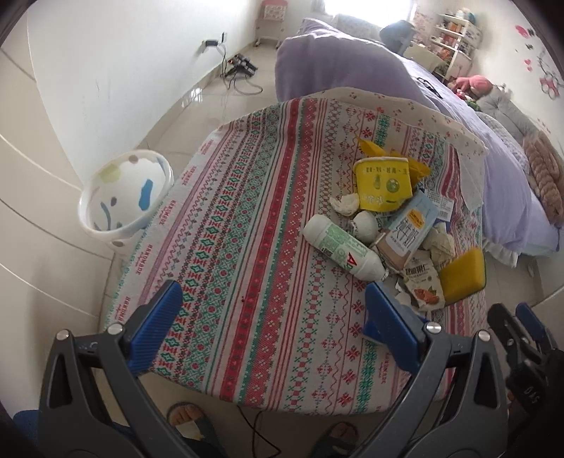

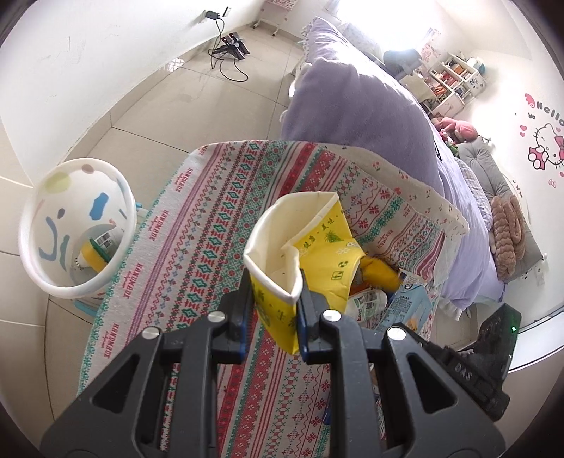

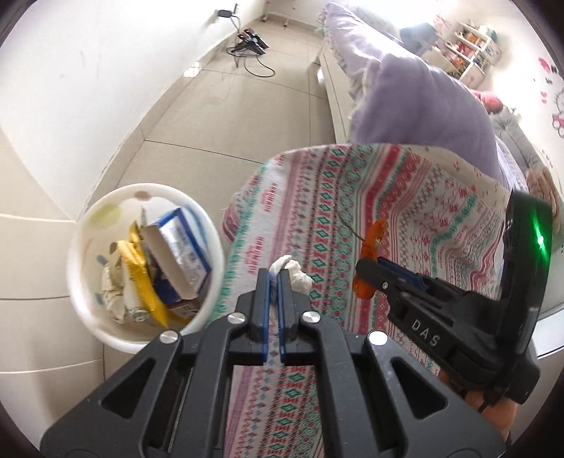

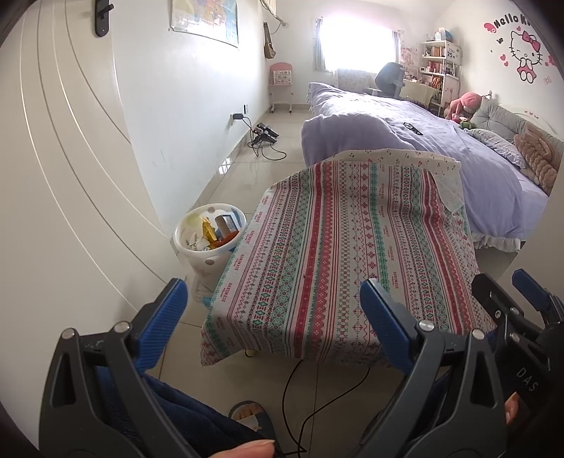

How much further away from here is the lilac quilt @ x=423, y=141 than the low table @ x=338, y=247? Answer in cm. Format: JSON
{"answer_cm": 9.2}

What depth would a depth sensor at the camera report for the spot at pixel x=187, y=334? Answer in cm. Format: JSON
{"answer_cm": 56.2}

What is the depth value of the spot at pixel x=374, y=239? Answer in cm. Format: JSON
{"answer_cm": 43.0}

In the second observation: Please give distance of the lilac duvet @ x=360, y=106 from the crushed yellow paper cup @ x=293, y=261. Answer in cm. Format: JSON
{"answer_cm": 22.9}

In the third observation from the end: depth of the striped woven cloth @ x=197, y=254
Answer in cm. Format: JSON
{"answer_cm": 22.2}

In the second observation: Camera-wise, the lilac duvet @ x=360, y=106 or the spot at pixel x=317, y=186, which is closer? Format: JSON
{"answer": "lilac duvet @ x=360, y=106"}

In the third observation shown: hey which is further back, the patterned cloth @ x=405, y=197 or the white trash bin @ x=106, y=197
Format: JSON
{"answer": "patterned cloth"}

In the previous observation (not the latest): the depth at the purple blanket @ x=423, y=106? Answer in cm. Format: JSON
{"answer_cm": 18.6}

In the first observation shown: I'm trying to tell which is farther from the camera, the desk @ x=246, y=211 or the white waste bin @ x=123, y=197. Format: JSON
{"answer": "white waste bin"}

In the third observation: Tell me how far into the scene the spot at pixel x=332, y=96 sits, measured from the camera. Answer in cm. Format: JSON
{"answer_cm": 81.6}

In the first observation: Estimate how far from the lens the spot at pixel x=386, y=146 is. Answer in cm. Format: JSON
{"answer_cm": 29.0}

